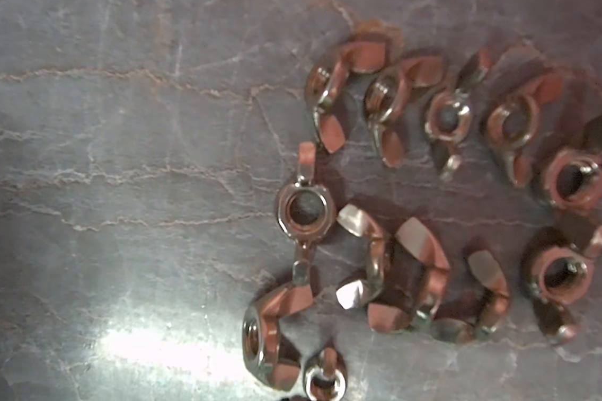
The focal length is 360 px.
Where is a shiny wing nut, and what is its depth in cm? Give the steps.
Position in the image: (324, 367)
Edges: (304, 375), (346, 375)
Size in pixels = 346 - 304 = 42 px
Physical size ≈ 1.5 cm
Depth = focal length · physical size / size in pixels = 360 · 1.5 / 42 = 12.9 cm
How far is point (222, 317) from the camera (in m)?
0.13
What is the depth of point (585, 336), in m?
0.13
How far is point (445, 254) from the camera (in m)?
0.12
